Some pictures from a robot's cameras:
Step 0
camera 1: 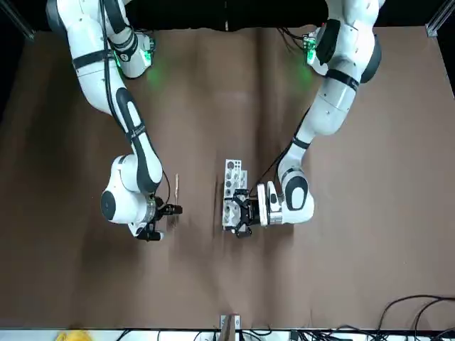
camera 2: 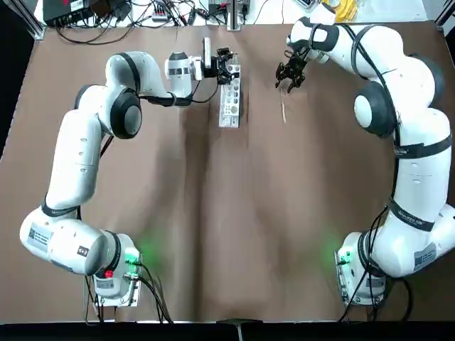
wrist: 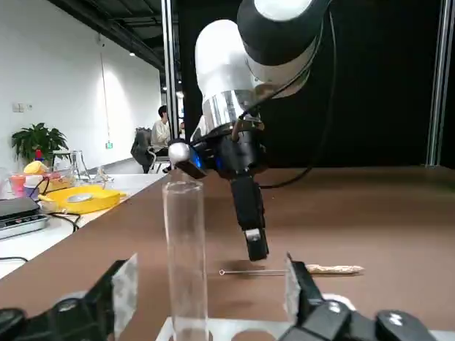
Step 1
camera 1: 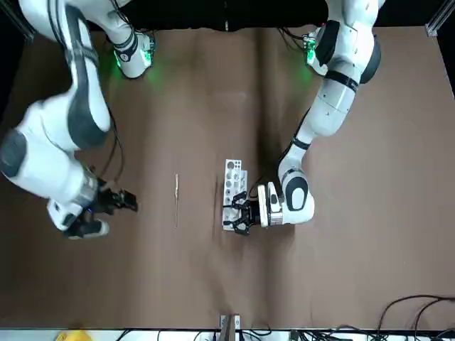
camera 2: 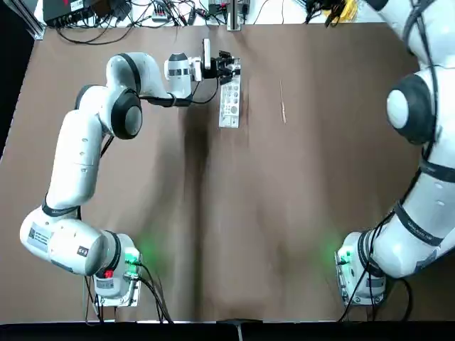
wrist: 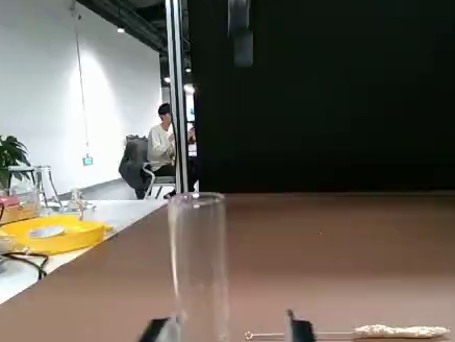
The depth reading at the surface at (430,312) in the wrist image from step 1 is forty-one centimetres.
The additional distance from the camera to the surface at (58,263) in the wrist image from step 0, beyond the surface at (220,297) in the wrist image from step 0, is ten centimetres.
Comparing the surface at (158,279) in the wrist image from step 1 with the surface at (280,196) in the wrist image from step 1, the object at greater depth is the surface at (280,196) in the wrist image from step 1.
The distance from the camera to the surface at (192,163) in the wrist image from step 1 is one hundred thirty-seven centimetres.
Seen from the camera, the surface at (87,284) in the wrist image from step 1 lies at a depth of fifty-six centimetres.
